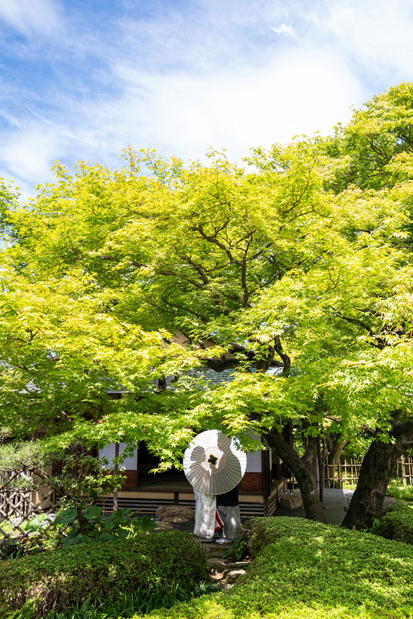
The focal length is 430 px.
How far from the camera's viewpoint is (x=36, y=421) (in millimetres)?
8289

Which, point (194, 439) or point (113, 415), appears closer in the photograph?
point (113, 415)

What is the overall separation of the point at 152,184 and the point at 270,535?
343 inches

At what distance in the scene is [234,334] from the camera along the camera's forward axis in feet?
27.8

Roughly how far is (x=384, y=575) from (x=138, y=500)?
1023 cm

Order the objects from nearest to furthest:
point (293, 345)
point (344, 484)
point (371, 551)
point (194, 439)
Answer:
1. point (371, 551)
2. point (293, 345)
3. point (194, 439)
4. point (344, 484)

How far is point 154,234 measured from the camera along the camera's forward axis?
30.2ft

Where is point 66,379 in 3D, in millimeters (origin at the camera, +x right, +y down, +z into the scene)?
(-2200, 1095, 6789)

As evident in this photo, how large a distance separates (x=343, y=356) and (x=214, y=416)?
9.07 ft

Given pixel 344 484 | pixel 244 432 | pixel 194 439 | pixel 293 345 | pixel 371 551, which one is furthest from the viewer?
pixel 344 484

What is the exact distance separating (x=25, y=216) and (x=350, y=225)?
9.79m

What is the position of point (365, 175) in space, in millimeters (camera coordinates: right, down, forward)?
(5180, -4381, 14109)

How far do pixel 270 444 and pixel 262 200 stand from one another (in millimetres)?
5738

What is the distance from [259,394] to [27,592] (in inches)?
167

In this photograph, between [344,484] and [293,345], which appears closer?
[293,345]

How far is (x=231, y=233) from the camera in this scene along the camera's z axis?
9984 millimetres

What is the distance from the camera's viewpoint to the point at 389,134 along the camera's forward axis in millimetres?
13586

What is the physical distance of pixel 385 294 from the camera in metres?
8.25

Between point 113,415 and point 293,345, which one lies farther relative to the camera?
point 293,345

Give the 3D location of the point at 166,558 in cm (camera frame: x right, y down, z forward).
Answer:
(-64, 397, 688)

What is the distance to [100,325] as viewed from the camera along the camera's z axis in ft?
23.9

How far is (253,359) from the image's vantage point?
399 inches

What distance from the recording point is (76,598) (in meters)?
5.91
